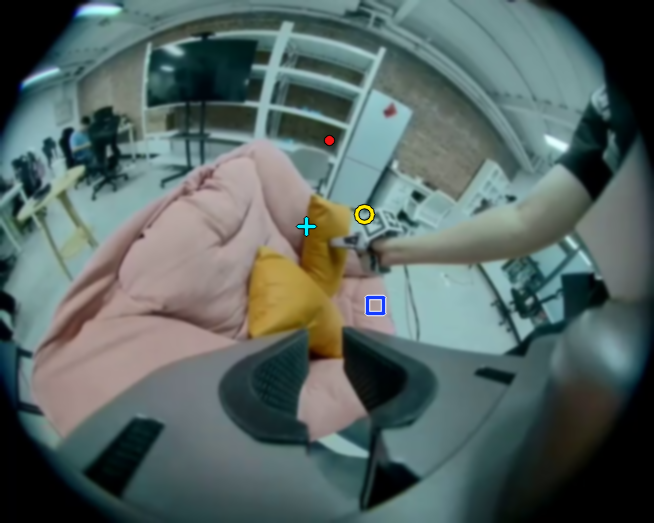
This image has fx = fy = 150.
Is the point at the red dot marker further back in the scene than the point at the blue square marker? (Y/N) Y
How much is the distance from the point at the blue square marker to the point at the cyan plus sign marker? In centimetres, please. 46.2
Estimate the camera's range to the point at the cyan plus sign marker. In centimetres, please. 48.1
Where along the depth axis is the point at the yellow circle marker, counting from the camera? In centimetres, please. 222.3
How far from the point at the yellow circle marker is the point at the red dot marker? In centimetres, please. 121.4
